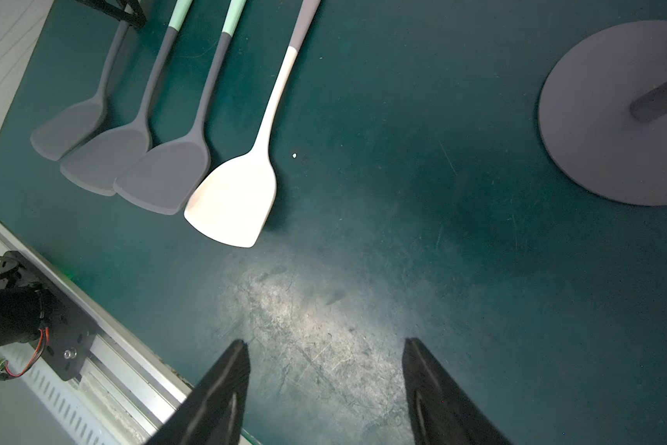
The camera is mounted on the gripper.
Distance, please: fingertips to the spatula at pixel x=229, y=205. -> The fingertips are 21 cm from the spatula at pixel x=229, y=205.
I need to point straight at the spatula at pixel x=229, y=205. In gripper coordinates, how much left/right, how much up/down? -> To line the gripper up with the spatula at pixel x=229, y=205 in its own frame, it should move 10 cm to the left and 3 cm down.
